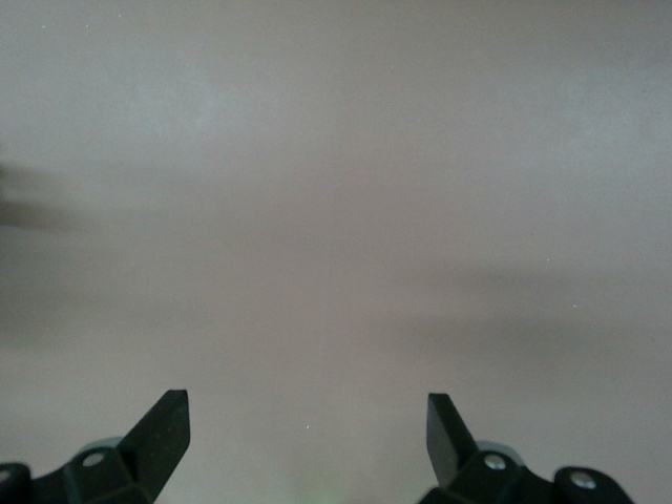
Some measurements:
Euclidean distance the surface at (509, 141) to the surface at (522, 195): 7.4 cm
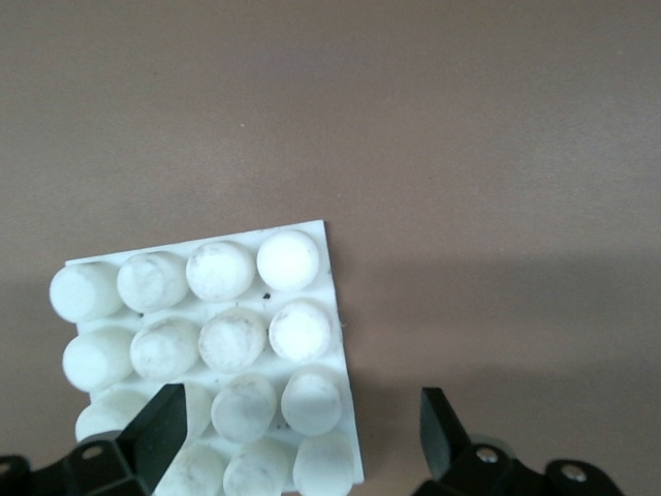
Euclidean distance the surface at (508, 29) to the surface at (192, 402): 22.5 cm
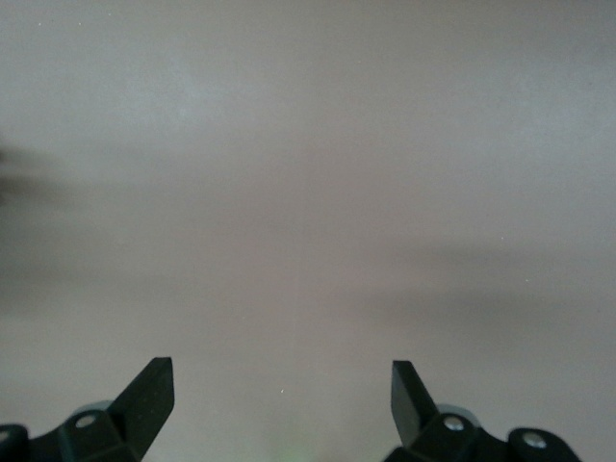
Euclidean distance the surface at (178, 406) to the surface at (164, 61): 54.8 cm
